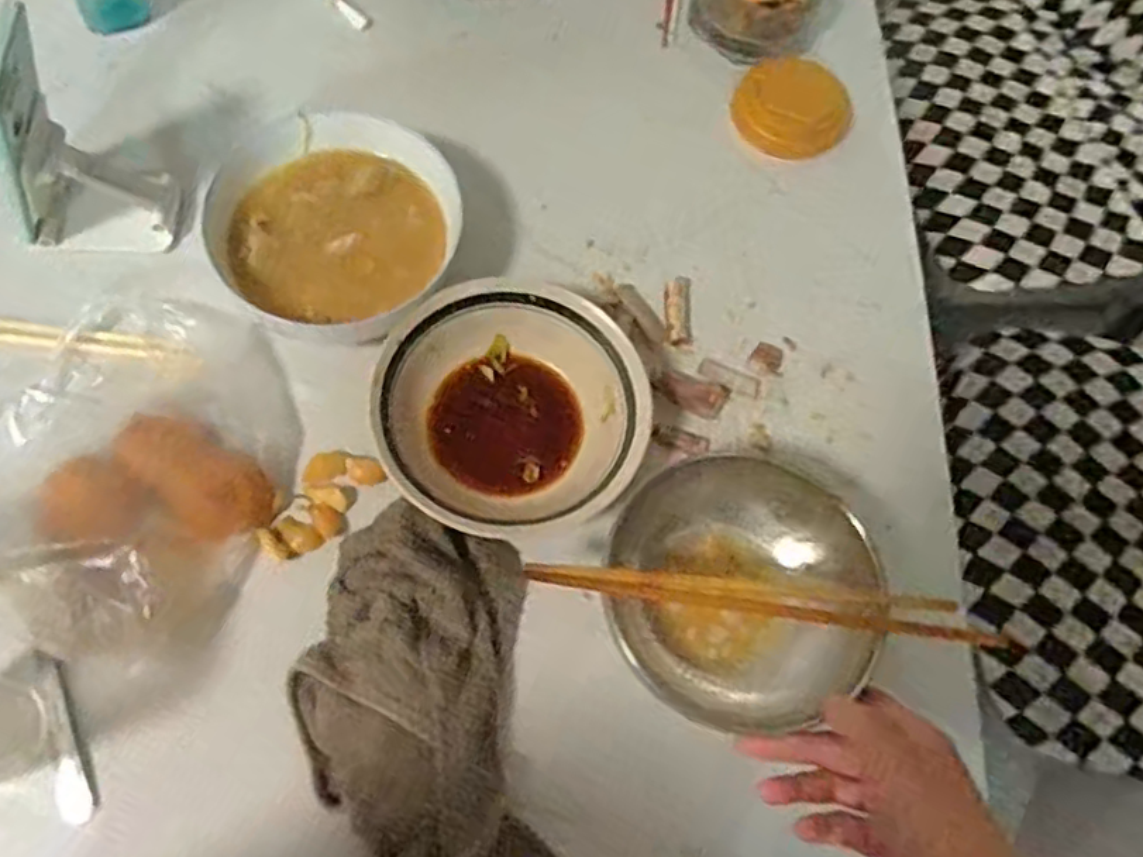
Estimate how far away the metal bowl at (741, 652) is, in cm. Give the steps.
Opposite edges: (607, 564), (882, 566)
Real size ≈ 16.2 cm
Size in pixels = √((882 - 607)² + (566 - 564)²) = 275 px
Focal length ≈ 830 px
Distance from the camera = focal length × real size / size in pixels = 830 × 16.2 / 275 = 48.9 cm
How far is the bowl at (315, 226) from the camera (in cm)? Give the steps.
Opposite edges: (201, 226), (462, 226)
Real size ≈ 18.6 cm
Size in pixels = 462 - 201 = 261 px
Distance from the camera = focal length × real size / size in pixels = 830 × 18.6 / 261 = 59.1 cm
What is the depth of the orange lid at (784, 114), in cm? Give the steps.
Opposite edges: (729, 106), (852, 106)
Real size ≈ 9.9 cm
Size in pixels = 852 - 729 = 123 px
Distance from the camera = focal length × real size / size in pixels = 830 × 9.9 / 123 = 66.8 cm
